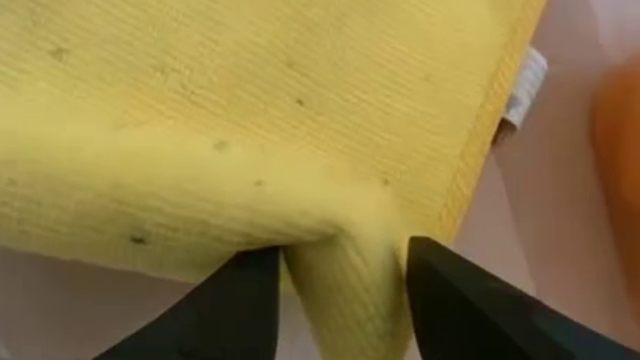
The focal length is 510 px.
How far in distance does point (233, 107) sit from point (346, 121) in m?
0.027

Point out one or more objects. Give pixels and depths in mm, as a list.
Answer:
- yellow towel [346,247]: 99 mm
- white tag [522,90]: 142 mm

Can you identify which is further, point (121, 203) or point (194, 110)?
point (194, 110)

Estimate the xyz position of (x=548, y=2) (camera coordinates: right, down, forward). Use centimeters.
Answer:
(6.7, -5.2, 15.3)

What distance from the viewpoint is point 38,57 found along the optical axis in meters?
0.102

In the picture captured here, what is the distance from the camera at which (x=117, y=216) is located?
0.091 metres

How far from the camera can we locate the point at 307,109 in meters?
0.120

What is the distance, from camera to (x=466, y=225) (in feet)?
0.474

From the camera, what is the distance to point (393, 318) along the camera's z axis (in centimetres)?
10.4

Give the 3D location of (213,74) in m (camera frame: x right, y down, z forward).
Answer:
(-0.024, -0.024, 0.114)

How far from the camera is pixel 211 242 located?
94mm

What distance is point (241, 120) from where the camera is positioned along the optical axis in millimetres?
115

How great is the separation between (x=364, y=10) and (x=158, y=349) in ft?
0.315

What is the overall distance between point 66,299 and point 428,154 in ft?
0.296

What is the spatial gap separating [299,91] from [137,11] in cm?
4.0

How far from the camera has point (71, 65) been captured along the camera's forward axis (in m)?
0.104

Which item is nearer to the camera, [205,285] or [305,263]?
[205,285]

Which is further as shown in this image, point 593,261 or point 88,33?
point 593,261
